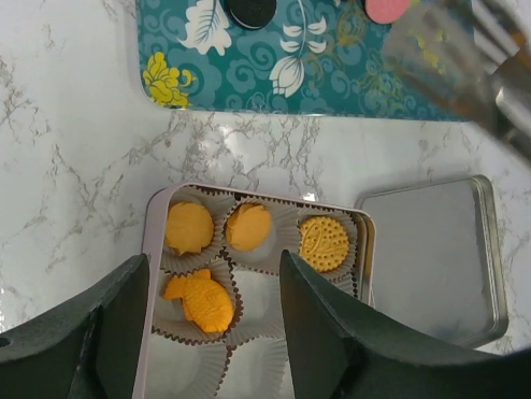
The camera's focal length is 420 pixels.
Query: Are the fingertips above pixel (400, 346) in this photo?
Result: yes
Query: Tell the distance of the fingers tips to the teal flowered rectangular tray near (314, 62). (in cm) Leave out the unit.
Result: 30.9
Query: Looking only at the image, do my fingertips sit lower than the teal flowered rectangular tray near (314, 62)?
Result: yes
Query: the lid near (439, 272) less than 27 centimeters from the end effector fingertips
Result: no
